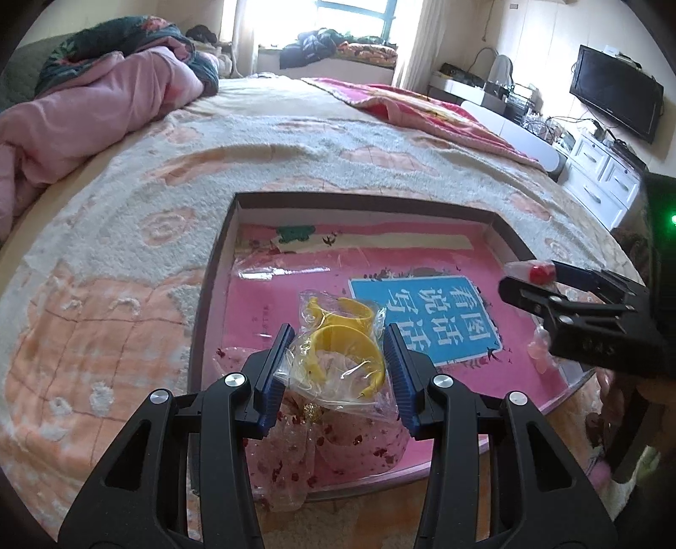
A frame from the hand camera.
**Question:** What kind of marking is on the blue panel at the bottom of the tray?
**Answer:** It has large white Chinese characters printed on it.

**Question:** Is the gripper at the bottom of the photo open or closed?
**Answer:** The gripper is open, with a gap between its two fingers.

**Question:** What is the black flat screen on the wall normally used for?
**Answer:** Watching shows and videos

**Question:** What's the distance to the spot at <540, 288> from the camera position? A rough figure will do. Answer in a sentence.
**Answer:** The picture puts the spot at <540, 288> at a depth of 5 in.

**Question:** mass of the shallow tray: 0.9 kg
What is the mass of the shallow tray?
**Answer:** The shallow tray has a mass of 0.9 kg.

